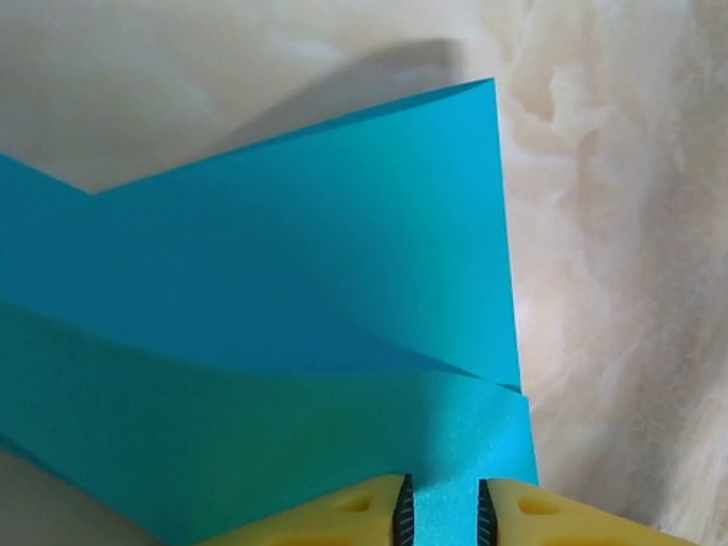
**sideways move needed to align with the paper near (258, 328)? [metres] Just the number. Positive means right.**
-0.023

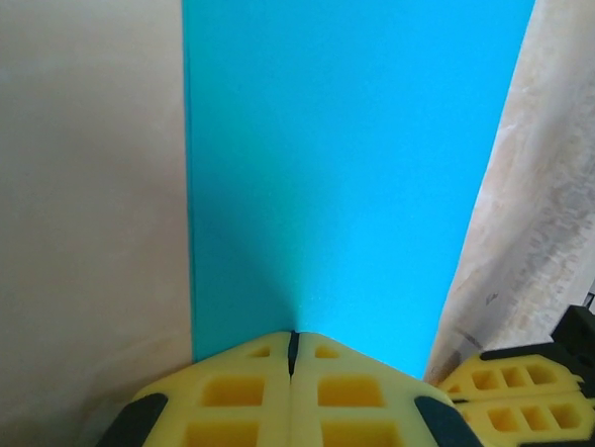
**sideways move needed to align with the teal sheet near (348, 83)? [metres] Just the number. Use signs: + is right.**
+0.010

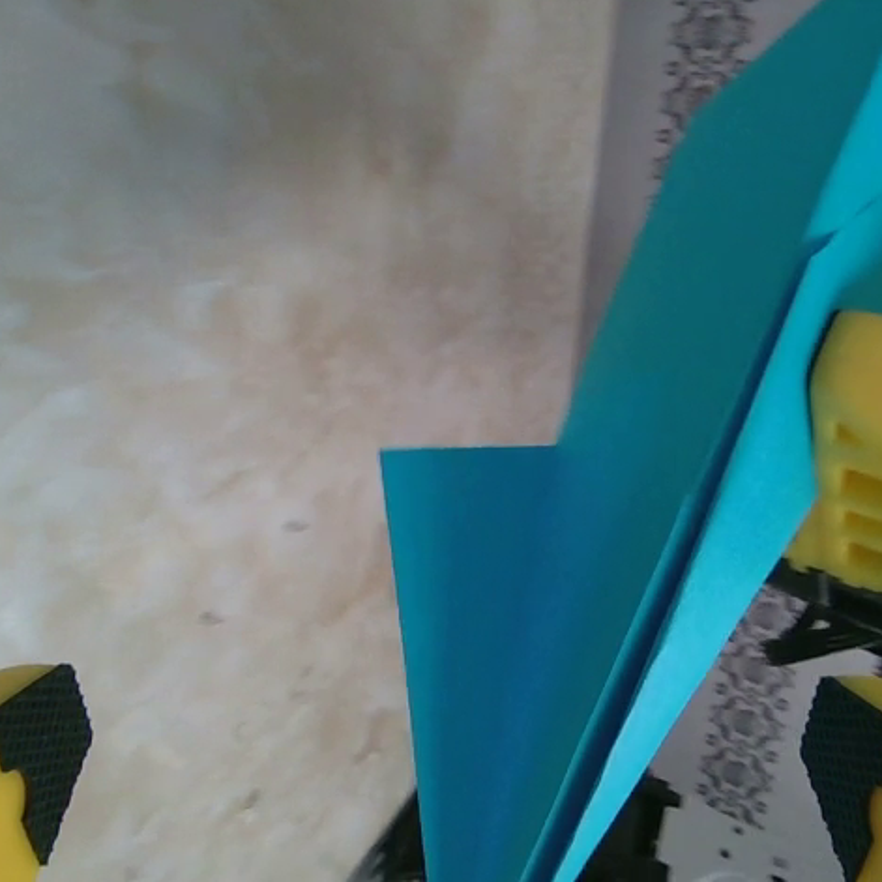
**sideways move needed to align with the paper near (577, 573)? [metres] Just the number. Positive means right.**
+0.023

